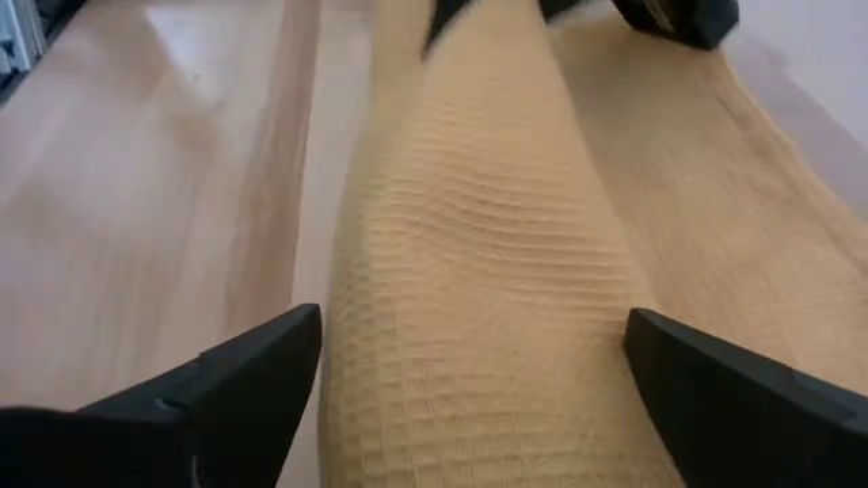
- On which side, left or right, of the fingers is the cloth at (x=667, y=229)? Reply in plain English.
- Should be right.
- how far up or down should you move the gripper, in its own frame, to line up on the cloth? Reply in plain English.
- Around 5 mm up, I think.
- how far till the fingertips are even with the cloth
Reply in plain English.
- Approximately 59 mm.
